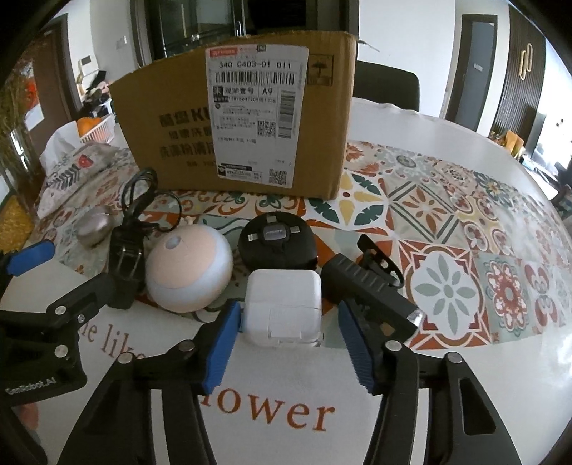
(1) I'm trying to figure out if the white charger cube near x=282, y=308 or the patterned tablecloth near x=447, y=200 is closer to the camera. Which?
Solution: white charger cube
(2) Judge whether the pink round mouse near x=187, y=272 lies more than 60 millimeters away from the camera. True or false?
Solution: true
(3) Compute the depth of the black round gadget near x=275, y=237 in camera coordinates. Give it in millimeters.
Solution: 150
(4) Find the depth of the spot at x=446, y=236. Give it in millimeters.
Solution: 182
(5) Check whether the distance from the camera to the spot at x=269, y=382 is below 200 millimeters. True or false?
Solution: true
(6) Tell me the distance between the camera and the spot at x=435, y=250. Give it in millimeters.
Solution: 171
(7) between the spot at x=363, y=342 and the spot at x=443, y=313 which is further from camera
Solution: spot at x=443, y=313
(8) If you measured from the camera, would the spot at x=362, y=407 or the spot at x=172, y=132 be closer?
Solution: spot at x=362, y=407
